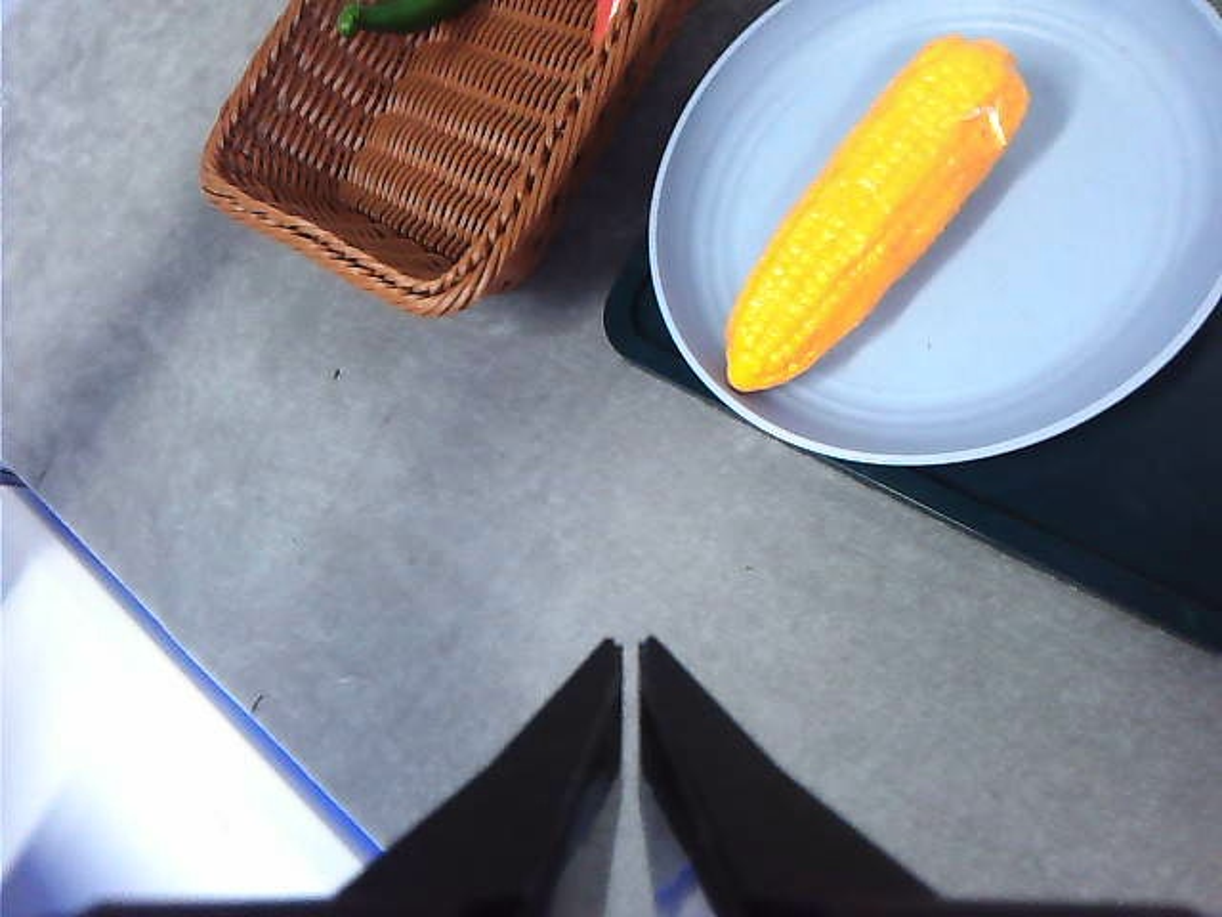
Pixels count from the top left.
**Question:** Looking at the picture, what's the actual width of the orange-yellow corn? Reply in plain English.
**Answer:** Probably around 4.4 centimetres.

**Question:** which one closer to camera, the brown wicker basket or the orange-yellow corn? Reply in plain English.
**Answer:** Closer: the orange-yellow corn

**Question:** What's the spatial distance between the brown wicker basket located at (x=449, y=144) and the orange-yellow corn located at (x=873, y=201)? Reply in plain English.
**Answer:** approx 22.3 centimetres

